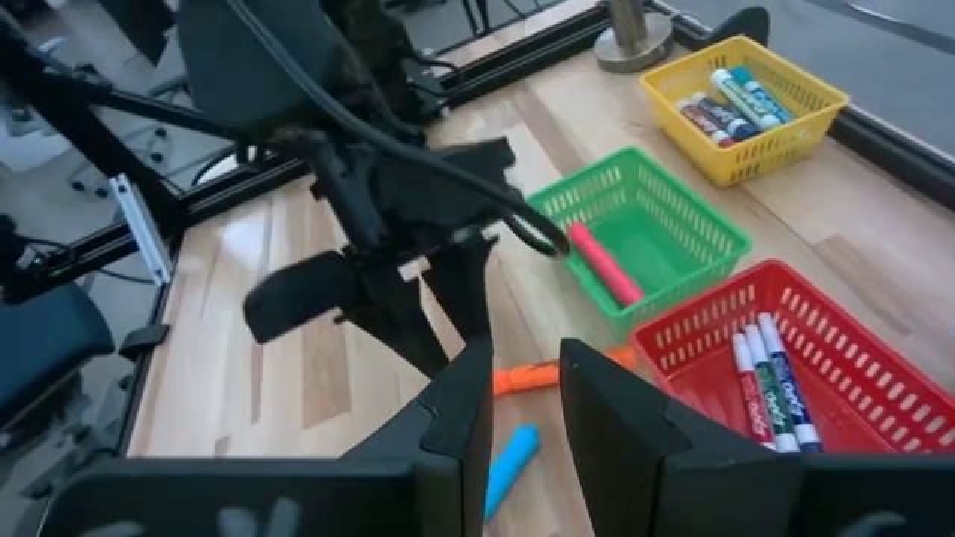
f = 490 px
A vertical line sweeps across the photo from right to left. Which does it reach last, the pink marker at pixel <618, 282> or the blue marker at pixel <800, 419>?
(A) the blue marker (B) the pink marker
B

If a robot told to pick up whichever of the blue marker at pixel <800, 419> or the pink marker at pixel <618, 282> is on the right grabbed the wrong one, which did it grab?
(A) the pink marker (B) the blue marker
A

